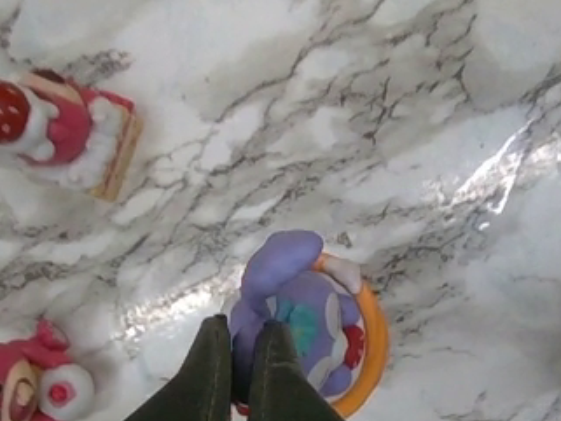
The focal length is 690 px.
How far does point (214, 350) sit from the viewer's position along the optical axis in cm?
12.2

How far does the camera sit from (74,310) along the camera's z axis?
28.6 cm

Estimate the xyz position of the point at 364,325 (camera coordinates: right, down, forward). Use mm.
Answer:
(24, 33, 193)

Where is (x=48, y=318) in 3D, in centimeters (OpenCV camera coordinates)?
(-9.8, 4.6, 28.7)

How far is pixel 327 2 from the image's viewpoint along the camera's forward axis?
0.28 meters

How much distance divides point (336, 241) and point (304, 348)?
110 mm

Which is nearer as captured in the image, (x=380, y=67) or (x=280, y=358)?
(x=280, y=358)

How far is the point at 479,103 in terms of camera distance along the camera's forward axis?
27.2 centimetres

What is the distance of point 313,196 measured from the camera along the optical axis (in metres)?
0.28

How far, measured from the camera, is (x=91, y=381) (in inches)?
10.63

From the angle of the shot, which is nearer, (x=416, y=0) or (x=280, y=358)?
(x=280, y=358)

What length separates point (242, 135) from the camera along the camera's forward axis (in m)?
0.28

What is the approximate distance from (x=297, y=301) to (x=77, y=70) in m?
0.18

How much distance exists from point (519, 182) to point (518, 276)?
0.04 m

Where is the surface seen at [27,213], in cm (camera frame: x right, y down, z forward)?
(-10.8, 0.2, 29.3)

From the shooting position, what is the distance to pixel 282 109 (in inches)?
11.13

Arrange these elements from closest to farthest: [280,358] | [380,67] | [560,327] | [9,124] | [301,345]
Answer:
[280,358] < [301,345] < [9,124] < [560,327] < [380,67]

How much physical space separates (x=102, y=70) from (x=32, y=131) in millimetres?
71

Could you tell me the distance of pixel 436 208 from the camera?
0.886ft

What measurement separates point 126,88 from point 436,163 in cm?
13.2

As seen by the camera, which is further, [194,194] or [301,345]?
[194,194]

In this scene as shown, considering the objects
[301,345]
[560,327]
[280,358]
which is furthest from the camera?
[560,327]

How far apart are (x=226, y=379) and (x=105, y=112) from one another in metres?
0.17
